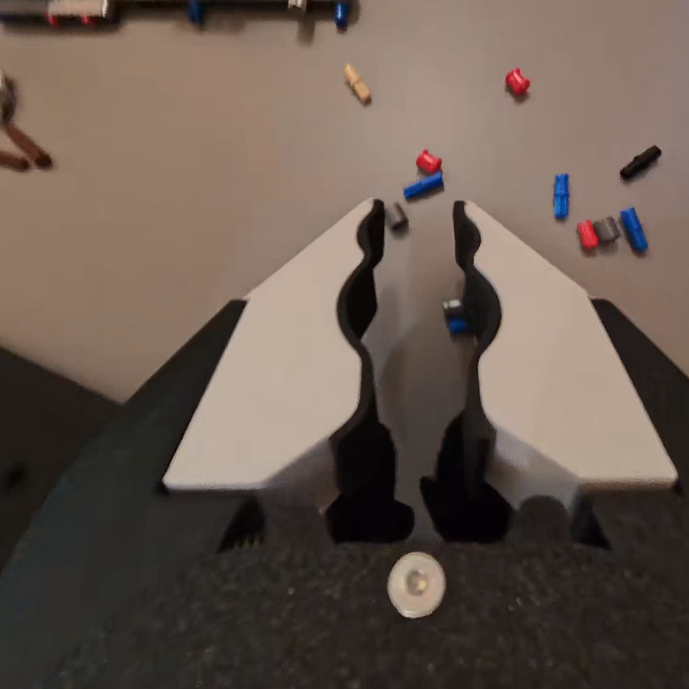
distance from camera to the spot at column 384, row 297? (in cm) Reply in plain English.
The camera is 17.4 centimetres from the spot at column 384, row 297.
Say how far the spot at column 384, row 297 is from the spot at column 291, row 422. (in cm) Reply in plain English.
That's roughly 10.4 centimetres.
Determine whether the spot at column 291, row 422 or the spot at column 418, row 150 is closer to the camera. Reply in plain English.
That would be the spot at column 291, row 422.
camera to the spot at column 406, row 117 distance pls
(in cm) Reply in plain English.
The spot at column 406, row 117 sits about 17.7 centimetres away.
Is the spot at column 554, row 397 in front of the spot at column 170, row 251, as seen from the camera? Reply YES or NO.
YES.
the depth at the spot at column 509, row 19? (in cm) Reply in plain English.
17.0 centimetres.
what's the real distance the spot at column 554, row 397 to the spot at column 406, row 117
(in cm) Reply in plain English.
It's about 14.5 centimetres.
